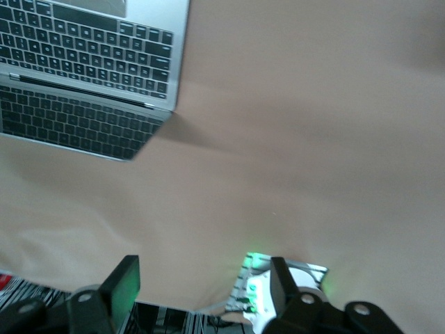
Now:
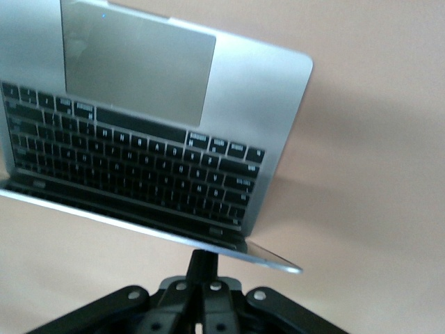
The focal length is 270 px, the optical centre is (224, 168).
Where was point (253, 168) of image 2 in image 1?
[167, 48]
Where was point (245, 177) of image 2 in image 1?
[163, 56]
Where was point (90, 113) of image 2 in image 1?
[47, 9]
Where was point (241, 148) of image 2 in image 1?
[157, 32]
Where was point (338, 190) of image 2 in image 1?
[229, 64]
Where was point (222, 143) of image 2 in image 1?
[143, 29]
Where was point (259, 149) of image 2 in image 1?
[168, 32]
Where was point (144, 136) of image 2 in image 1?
[89, 26]
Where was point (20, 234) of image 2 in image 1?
hidden
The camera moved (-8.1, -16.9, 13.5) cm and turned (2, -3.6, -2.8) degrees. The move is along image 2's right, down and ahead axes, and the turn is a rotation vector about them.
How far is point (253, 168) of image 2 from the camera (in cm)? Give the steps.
Match in image 1: (167, 48)
Lens distortion: small
Without the rotation = (167, 48) rotated by (-2, 3.6, 2.8) degrees = (191, 58)
Parallax in y = 58 - 168 = -110 px
Pixels from centre = 58 - 168 = -110 px
Depth = (focal length × move down - pixels from centre × move ahead) / parallax = (270 × (-16.9) - (-110) × 13.5) / (-110) = (-4563 - (-1485)) / (-110) = -3078 / (-110) = 28.0 cm
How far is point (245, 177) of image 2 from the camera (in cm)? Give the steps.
Match in image 1: (163, 56)
Lens distortion: small
Without the rotation = (163, 56) rotated by (-2, 3.6, 2.8) degrees = (186, 66)
Parallax in y = 66 - 177 = -111 px
Pixels from centre = 66 - 168 = -102 px
Depth = (focal length × move down - pixels from centre × move ahead) / parallax = (270 × (-16.9) - (-102) × 13.5) / (-111) = (-4563 - (-1377)) / (-111) = -3186 / (-111) = 28.7 cm
